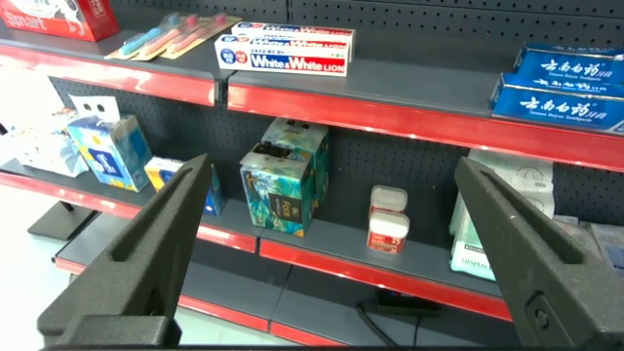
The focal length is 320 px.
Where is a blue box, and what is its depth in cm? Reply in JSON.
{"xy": [577, 103], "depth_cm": 37.5}
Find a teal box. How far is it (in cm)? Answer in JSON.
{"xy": [276, 170], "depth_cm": 62.8}
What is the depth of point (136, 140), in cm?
77.9
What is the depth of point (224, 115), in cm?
87.7
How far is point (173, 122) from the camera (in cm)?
94.2
